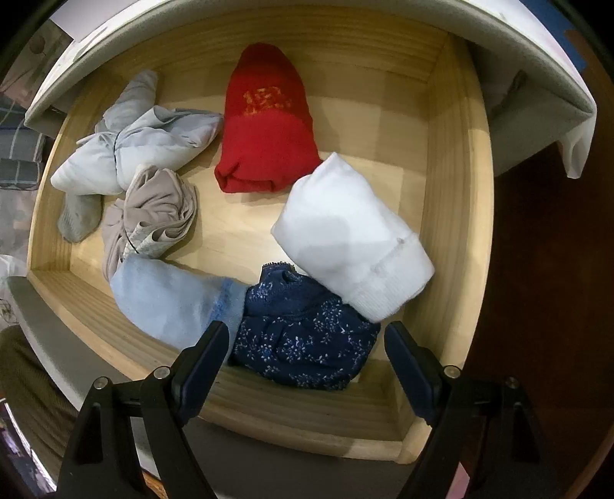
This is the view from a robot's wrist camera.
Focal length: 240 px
What's the depth of the spot at 185,359 in this frame, in cm?
=> 7.4 cm
What's the depth of the spot at 217,356 in this frame, in cm?
=> 8.7 cm
What's the depth of the spot at 327,95 in this frame, in cm?
=> 17.5 cm
